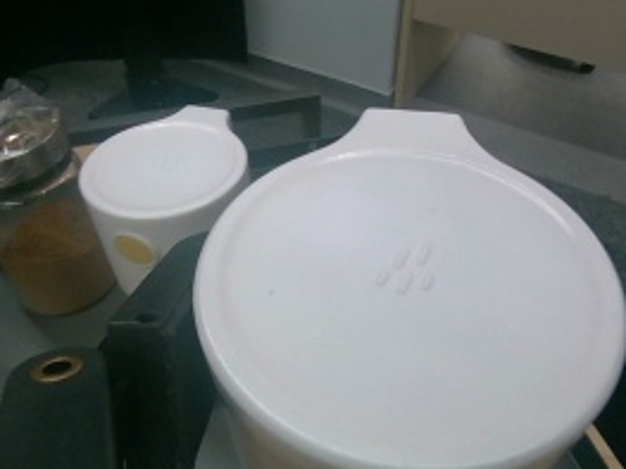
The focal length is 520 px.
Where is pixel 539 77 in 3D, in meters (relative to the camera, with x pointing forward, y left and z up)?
(1.923, -0.866, 0.601)

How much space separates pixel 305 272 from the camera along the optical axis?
77mm

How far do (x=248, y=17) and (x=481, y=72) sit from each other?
89.8 centimetres

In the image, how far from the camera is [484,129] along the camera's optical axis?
1.708m

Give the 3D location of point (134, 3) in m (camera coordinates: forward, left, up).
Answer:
(1.477, 0.502, 0.652)

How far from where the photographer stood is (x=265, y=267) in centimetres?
7.8

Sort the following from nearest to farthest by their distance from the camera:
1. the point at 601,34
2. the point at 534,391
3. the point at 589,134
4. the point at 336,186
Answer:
the point at 534,391, the point at 336,186, the point at 601,34, the point at 589,134

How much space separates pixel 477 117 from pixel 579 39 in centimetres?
47.6

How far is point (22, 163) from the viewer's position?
0.243 meters

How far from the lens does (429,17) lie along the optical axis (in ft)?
4.890

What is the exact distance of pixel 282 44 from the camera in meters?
1.761

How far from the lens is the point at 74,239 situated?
0.274 meters

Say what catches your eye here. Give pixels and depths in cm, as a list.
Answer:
- white-lidded spice jar (410, 289): 7.3 cm

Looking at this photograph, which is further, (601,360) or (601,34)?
(601,34)

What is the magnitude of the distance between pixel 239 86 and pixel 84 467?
1.793m

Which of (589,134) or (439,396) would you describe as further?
(589,134)

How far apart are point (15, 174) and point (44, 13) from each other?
1564mm

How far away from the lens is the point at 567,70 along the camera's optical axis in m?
1.957
